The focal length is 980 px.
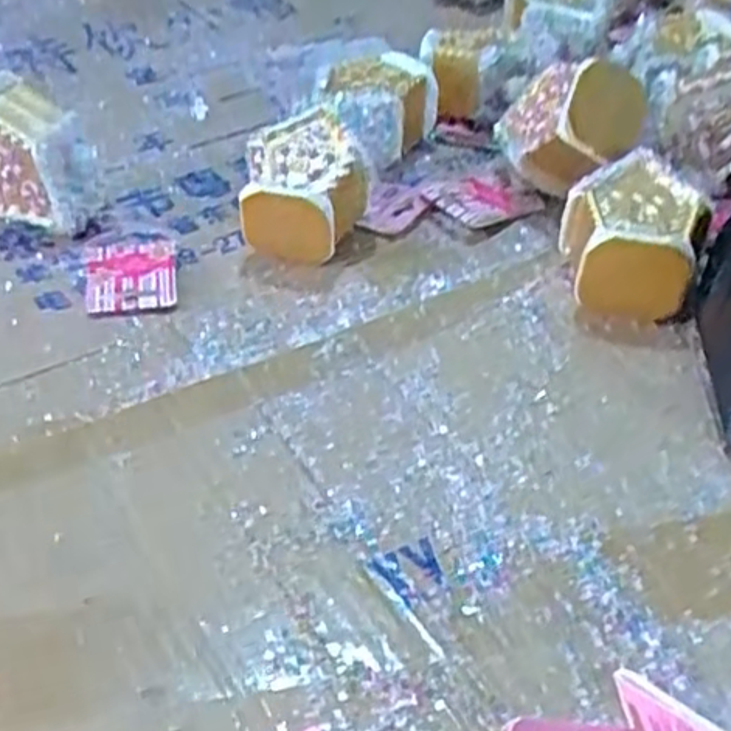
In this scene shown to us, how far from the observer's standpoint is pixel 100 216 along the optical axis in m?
0.56

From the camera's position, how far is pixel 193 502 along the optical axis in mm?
390

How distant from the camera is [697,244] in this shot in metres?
0.49

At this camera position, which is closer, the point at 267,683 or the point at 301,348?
the point at 267,683

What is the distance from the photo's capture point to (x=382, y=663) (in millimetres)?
338

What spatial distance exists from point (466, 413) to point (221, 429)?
0.355 ft

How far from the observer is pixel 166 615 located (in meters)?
0.35

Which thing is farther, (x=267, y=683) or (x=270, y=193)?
(x=270, y=193)

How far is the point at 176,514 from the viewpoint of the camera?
1.266 ft

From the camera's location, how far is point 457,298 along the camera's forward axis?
50.6cm

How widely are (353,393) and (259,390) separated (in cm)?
4.2

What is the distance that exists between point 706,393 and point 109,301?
29.1 centimetres

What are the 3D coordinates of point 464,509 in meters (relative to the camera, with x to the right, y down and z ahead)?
(0.040, 0.058, 0.394)

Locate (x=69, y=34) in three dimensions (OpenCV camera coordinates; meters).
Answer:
(-0.219, -0.244, 0.731)

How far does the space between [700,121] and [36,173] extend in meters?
0.36

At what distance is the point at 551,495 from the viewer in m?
0.40

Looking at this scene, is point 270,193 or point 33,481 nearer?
point 33,481

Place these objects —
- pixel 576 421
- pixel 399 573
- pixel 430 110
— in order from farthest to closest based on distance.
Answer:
1. pixel 430 110
2. pixel 576 421
3. pixel 399 573

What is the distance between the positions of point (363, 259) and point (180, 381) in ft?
0.45

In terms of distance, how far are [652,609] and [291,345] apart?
0.21m

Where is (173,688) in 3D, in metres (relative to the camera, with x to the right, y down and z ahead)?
(-0.065, 0.110, 0.327)

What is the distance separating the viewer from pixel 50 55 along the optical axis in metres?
0.73

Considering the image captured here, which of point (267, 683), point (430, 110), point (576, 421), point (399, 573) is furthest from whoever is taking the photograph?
point (430, 110)
